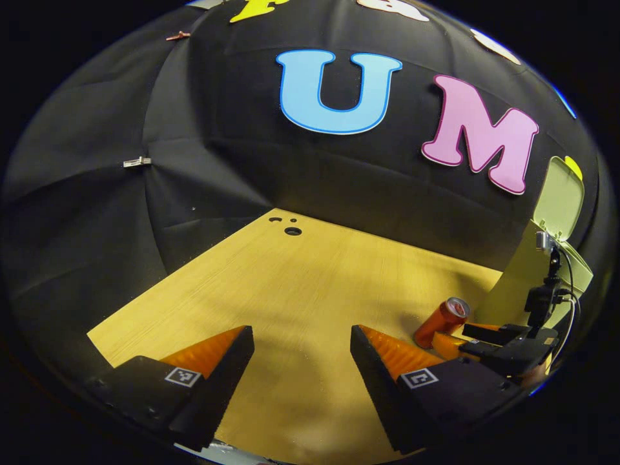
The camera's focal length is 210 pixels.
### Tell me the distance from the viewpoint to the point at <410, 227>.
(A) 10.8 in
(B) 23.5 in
B

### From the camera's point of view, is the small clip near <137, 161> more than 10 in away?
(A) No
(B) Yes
B

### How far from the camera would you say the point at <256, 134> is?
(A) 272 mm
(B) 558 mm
B

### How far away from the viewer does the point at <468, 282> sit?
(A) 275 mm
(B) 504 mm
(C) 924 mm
B

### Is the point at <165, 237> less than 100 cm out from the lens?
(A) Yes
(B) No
A

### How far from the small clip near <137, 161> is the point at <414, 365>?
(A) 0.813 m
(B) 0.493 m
A

